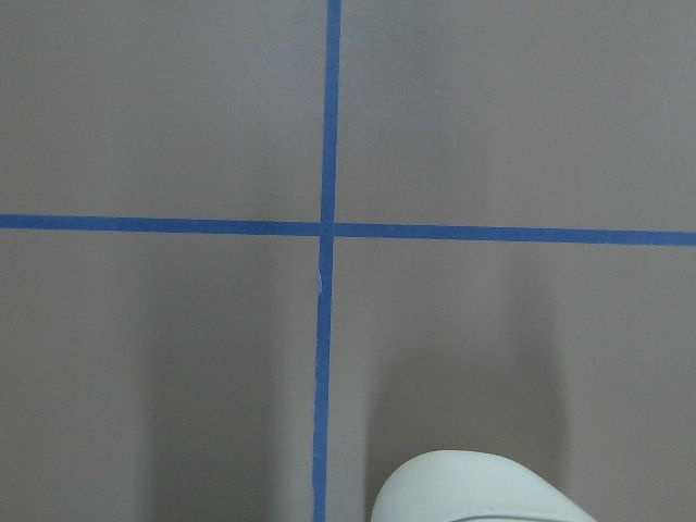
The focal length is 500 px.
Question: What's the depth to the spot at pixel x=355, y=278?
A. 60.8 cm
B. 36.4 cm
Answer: B.

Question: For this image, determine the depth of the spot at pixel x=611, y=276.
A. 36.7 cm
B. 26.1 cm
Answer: A.

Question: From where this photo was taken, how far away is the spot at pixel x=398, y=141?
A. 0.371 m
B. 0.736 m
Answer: A.

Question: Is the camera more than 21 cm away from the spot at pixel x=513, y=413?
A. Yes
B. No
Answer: A.

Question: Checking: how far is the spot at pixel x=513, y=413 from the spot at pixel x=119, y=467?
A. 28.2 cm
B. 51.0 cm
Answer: A.

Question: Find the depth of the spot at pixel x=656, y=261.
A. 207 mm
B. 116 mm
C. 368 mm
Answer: C.

